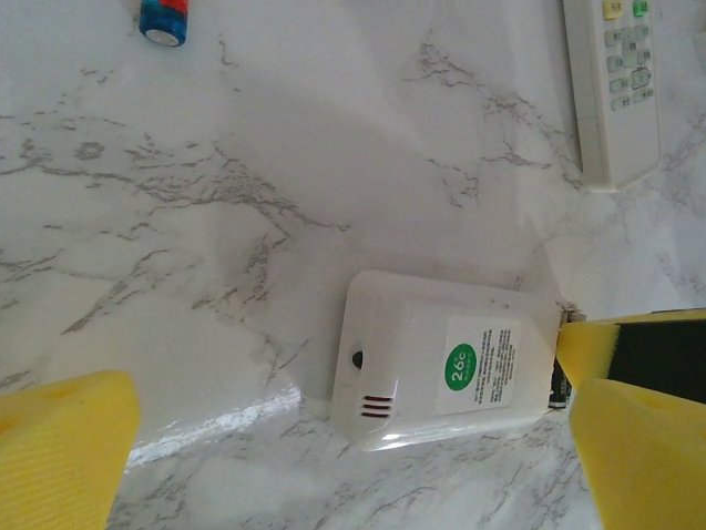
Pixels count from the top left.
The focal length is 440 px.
- the depth at the surface at <685, 31>?
- 0.261 metres
- For the surface at <558, 180> and the surface at <647, 304>, which is farther from the camera?
- the surface at <647, 304>
- How far does the camera sit from the surface at <408, 192>?
- 0.150 metres
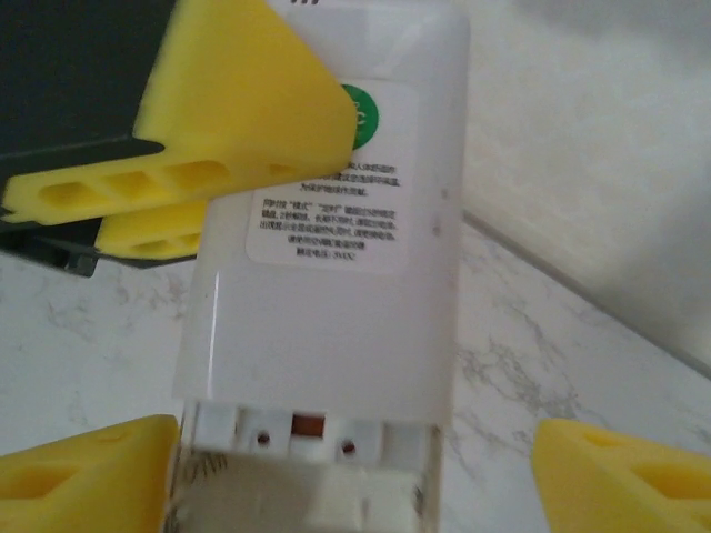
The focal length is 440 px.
- the depth at the surface at <446, 348>?
- 0.082 metres
- How far does the camera sit from the surface at <256, 360>?
- 0.079 metres
